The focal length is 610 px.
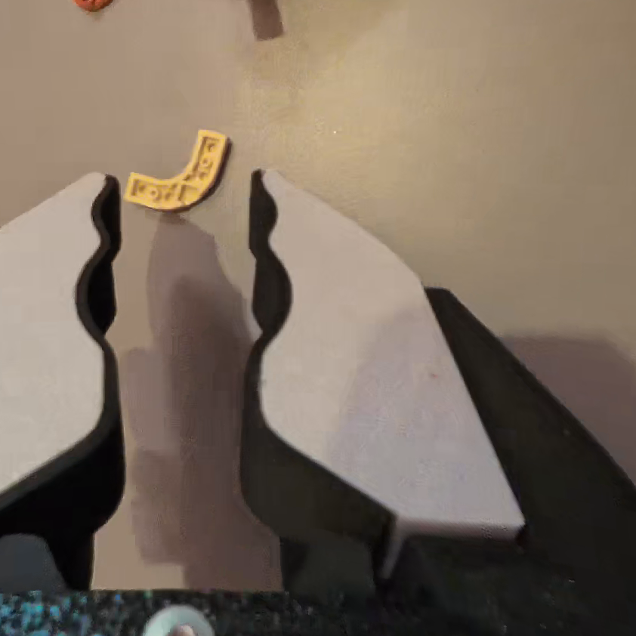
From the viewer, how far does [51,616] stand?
0.051 meters

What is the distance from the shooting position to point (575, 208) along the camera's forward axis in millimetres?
152

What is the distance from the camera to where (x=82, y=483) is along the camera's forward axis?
0.069 m

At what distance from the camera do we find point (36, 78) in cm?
16.3

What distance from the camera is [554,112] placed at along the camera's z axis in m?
0.150

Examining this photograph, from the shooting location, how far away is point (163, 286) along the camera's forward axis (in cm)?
16.6

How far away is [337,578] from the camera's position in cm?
6.2
